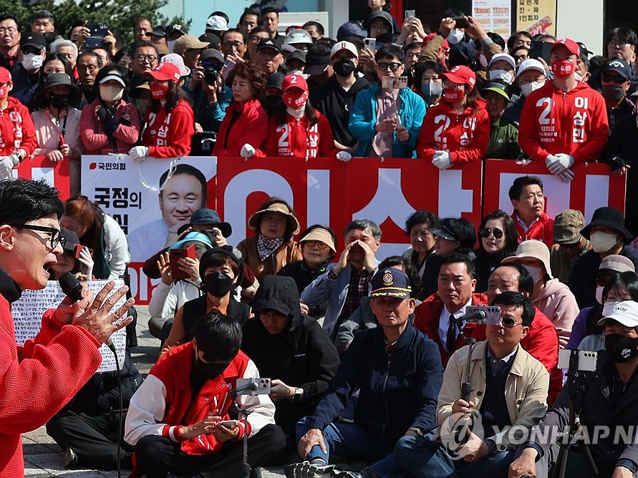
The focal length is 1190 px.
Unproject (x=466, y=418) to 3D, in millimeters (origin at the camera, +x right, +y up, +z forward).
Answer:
(820, -1002, 6677)

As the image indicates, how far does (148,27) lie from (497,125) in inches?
243

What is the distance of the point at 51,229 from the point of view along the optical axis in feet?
11.2

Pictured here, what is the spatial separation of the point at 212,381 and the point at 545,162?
14.5 ft

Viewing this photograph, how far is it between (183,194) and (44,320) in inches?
284

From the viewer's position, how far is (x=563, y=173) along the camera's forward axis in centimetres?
1014

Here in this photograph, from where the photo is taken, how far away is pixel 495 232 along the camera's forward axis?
29.5 feet

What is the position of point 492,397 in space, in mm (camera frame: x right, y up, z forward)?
(980, -898, 6796)

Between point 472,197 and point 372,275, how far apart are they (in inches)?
90.8

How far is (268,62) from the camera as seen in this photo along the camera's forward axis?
12.1 m

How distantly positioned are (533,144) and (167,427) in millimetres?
4819

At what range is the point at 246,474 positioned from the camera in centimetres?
657

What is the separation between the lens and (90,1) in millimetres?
17597

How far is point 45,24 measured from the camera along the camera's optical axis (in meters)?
14.9

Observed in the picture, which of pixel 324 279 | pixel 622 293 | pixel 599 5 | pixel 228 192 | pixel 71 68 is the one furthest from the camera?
pixel 599 5

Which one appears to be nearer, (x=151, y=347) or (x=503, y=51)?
(x=151, y=347)

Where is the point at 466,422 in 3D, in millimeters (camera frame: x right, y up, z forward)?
(823, -1026, 6704)

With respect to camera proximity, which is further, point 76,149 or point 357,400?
point 76,149

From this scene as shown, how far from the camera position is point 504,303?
6904 mm

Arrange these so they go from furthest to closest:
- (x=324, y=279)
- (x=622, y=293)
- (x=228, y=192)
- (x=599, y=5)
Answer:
(x=599, y=5)
(x=228, y=192)
(x=324, y=279)
(x=622, y=293)

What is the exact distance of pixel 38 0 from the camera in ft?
56.7

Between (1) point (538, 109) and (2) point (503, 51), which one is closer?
(1) point (538, 109)

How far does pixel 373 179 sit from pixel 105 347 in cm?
440
